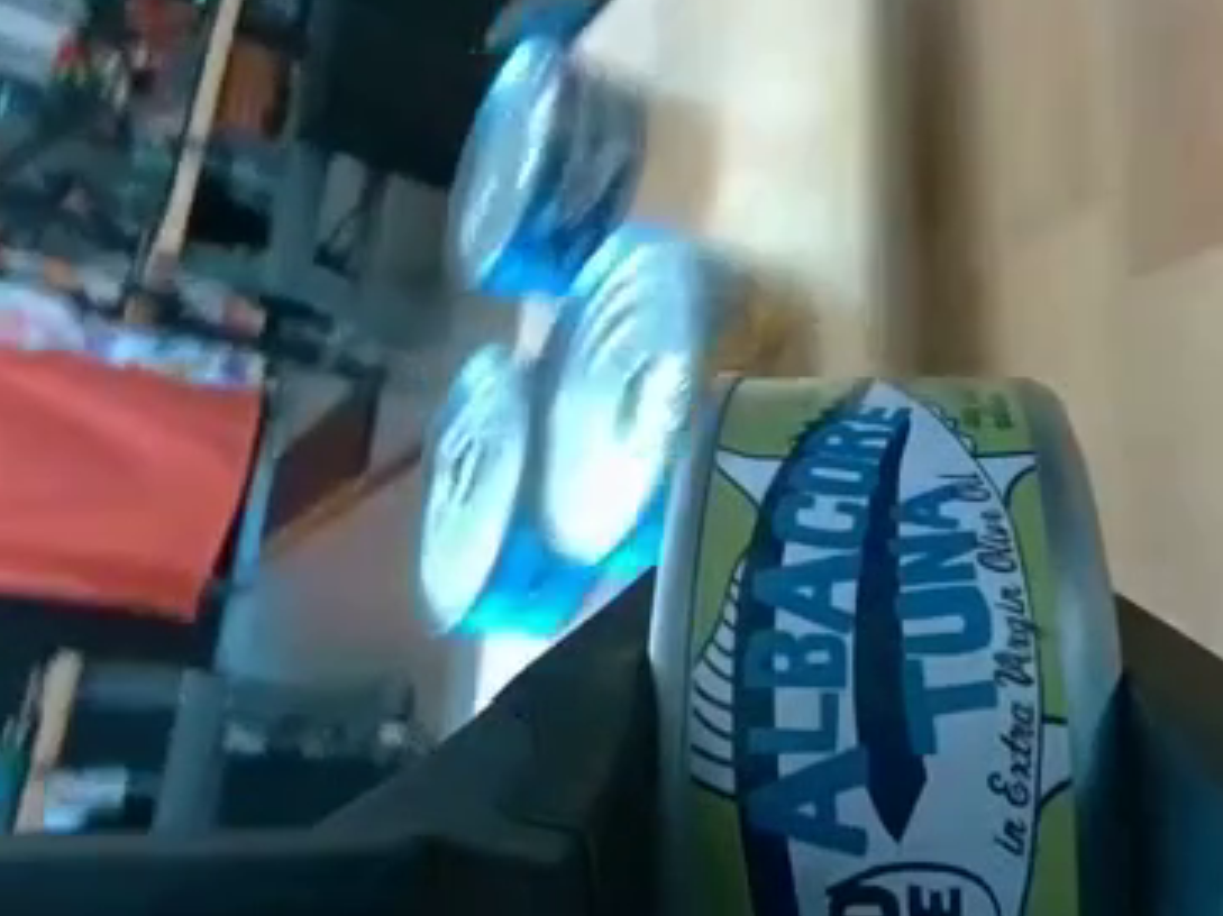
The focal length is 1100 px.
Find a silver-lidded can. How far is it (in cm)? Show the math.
Position in the image: (500, 587)
Opposite edges: (503, 348), (503, 631)
Apparent size = 631 - 348 = 283 px
Actual size ≈ 8.4 cm
Depth = focal length * actual size / apparent size = 1100 * 8.4 / 283 = 32.7 cm
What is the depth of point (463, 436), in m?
0.344
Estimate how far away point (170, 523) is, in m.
4.298
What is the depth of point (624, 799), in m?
0.069
